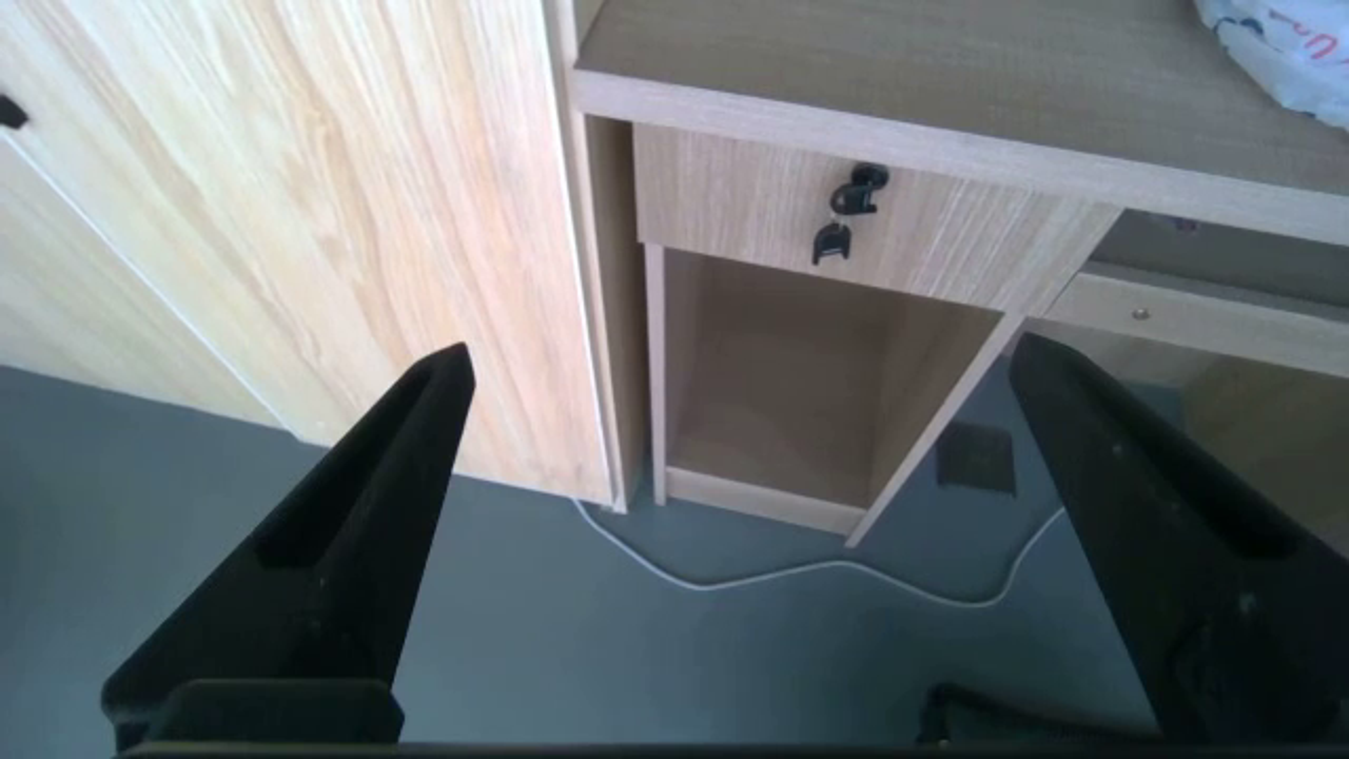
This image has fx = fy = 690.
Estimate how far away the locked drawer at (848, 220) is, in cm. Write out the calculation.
True size: about 27.5 cm
Edge pixels: (639, 184), (1081, 261)
Size in the image = sqrt((1081 - 639)^2 + (261 - 184)^2) = 449 px
Distance = focal length * true size / size in the image = 690 * 27.5 / 449 = 42.3 cm
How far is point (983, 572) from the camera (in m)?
0.94
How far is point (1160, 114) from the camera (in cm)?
35.6
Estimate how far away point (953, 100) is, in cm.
35.9
